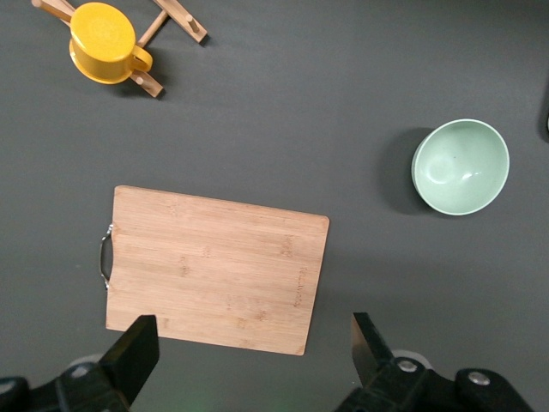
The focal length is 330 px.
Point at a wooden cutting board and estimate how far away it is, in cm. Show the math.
Pixel: (226, 272)
Edge pixels: (114, 256), (316, 286)
Apparent size = √((316 - 114)² + (286 - 256)²) = 204 px
Physical size ≈ 32.4 cm
Depth = focal length × physical size / apparent size = 330 × 32.4 / 204 = 52.4 cm
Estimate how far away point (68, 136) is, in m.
0.50
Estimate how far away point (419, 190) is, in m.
0.48
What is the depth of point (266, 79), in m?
0.49
